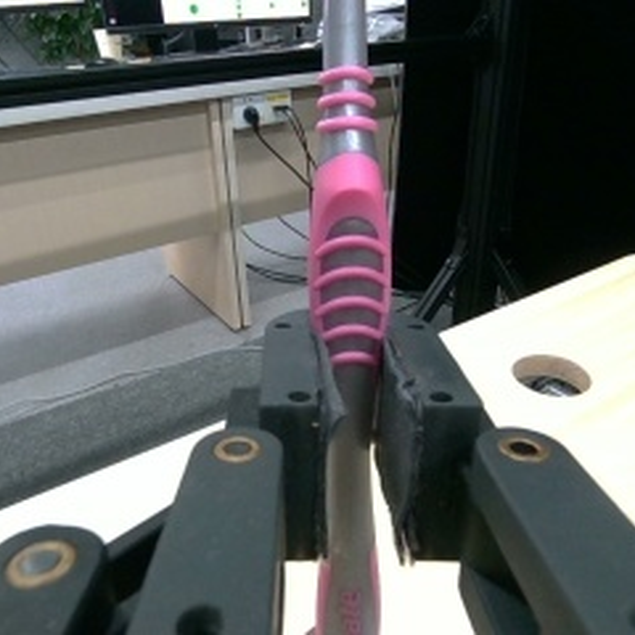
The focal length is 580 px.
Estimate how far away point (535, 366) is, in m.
0.401
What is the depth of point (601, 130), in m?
1.088
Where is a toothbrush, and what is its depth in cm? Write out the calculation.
Pixel: (350, 257)
Edges: (313, 317), (387, 317)
Size in pixels = 387 - 313 = 74 px
Physical size: about 1.2 cm
Distance from the camera = focal length * physical size / size in pixels = 580 * 1.2 / 74 = 9.4 cm
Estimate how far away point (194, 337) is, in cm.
170.7
